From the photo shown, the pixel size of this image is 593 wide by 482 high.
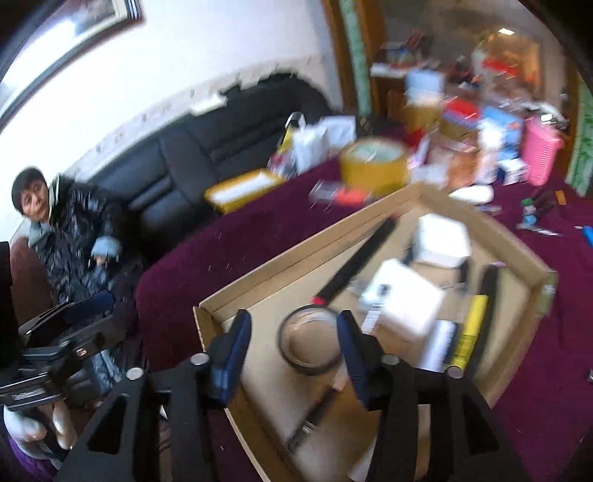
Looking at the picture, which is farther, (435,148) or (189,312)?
(435,148)

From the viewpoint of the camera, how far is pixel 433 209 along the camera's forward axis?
0.811ft

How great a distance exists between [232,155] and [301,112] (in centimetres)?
49.7

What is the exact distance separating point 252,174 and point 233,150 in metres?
0.159

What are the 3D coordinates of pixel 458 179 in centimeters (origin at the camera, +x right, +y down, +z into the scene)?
(23.9, -11.0, 25.1)

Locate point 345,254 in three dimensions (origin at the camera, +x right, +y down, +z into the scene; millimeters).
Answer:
(58, -2, 242)

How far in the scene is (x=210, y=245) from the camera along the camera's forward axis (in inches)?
11.92

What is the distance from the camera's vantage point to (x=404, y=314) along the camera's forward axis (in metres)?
0.149

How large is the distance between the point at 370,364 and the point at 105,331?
154mm

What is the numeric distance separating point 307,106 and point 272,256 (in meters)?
1.255

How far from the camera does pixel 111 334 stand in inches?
4.29

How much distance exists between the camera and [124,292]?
55.8 cm

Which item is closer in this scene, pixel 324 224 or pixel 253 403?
pixel 253 403

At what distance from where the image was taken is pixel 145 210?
0.870 meters

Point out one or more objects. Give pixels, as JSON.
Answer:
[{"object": "dark puffer jacket", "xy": [70, 237]}]

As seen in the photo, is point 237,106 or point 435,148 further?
point 237,106

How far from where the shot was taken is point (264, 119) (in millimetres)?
1040

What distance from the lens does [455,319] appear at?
0.158 m
